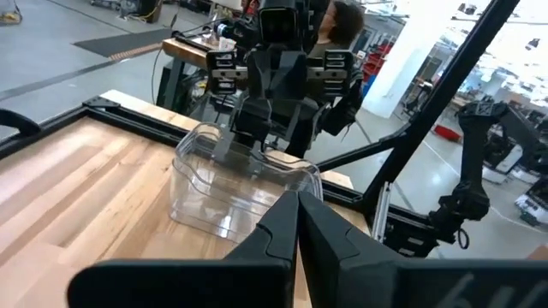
1. Depth reading at the spot at pixel (169, 226)? [cm]
about 47.4 centimeters
2. Which sits further from the lens, the spot at pixel (76, 85) or the spot at pixel (148, 287)?
the spot at pixel (76, 85)
3. Which is farther from the spot the photo was taken from, the spot at pixel (232, 228) or the spot at pixel (447, 121)?
the spot at pixel (447, 121)
4. Out of the spot at pixel (321, 283) and the spot at pixel (424, 128), which is closer in?
the spot at pixel (321, 283)
5. Give an estimate of the distance between the spot at pixel (321, 283) and the spot at pixel (447, 121). [cm]
about 664.8 centimeters
6. How far from the spot at pixel (424, 128) is the spot at pixel (148, 287)? [cm]
about 69.0 centimeters
